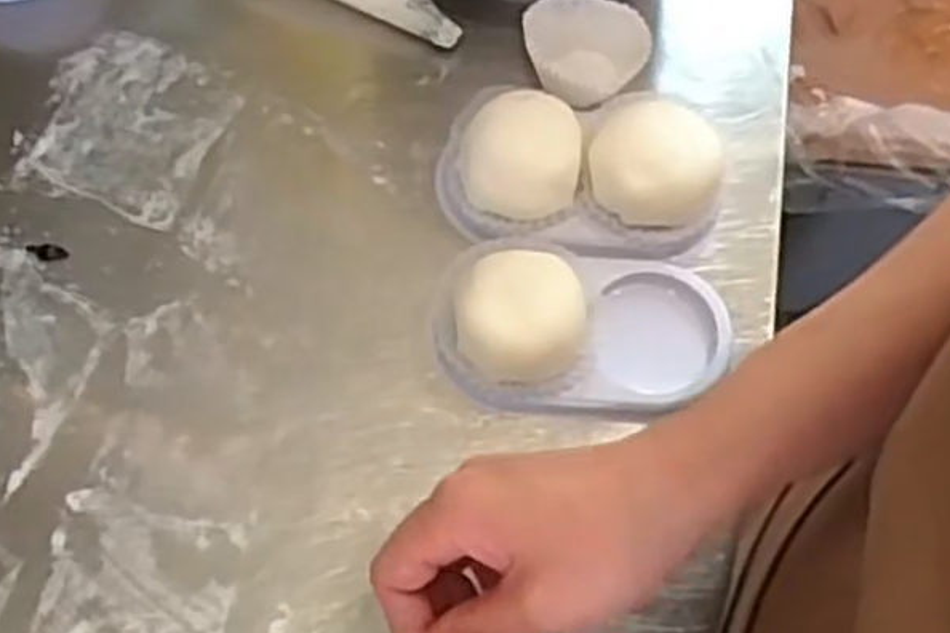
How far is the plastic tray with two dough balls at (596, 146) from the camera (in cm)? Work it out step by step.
Endpoints: (441, 155), (721, 187)
True size ≈ 14.4 cm
Size in the image = √((721 - 441)² + (187 - 155)²) = 282 px
Focal length ≈ 1130 px
Depth = focal length × true size / size in the image = 1130 × 14.4 / 282 = 57.7 cm
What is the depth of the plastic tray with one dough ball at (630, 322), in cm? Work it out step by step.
Endpoints: (434, 318), (732, 352)
True size ≈ 14.4 cm
Size in the image = √((732 - 434)² + (352 - 318)²) = 300 px
Depth = focal length × true size / size in the image = 1130 × 14.4 / 300 = 54.2 cm
